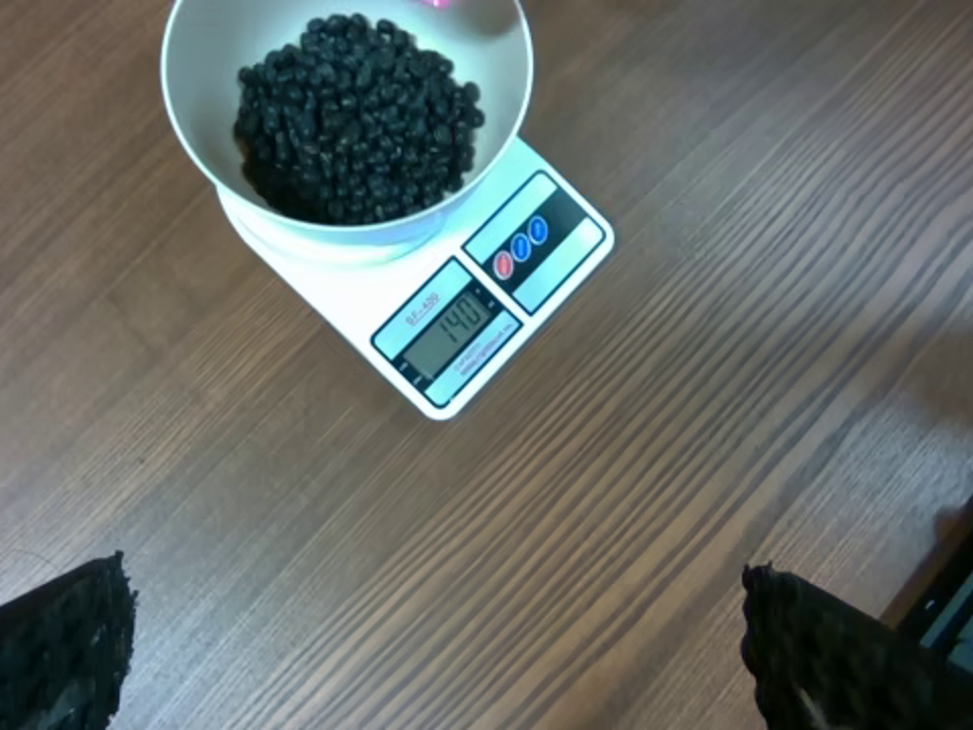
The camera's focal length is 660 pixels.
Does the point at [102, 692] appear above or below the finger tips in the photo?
In the photo, the point at [102, 692] is below the finger tips.
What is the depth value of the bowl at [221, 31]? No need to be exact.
32 centimetres.
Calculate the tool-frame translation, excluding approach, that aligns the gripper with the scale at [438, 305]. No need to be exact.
Left 1 centimetre; down 6 centimetres.
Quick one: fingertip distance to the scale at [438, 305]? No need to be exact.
27 centimetres.
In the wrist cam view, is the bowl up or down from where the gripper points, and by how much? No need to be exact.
Up 8 centimetres.
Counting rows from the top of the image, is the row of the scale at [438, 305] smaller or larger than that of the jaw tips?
The row number is smaller for the scale at [438, 305].
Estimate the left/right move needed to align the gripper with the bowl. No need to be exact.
Left 11 centimetres.
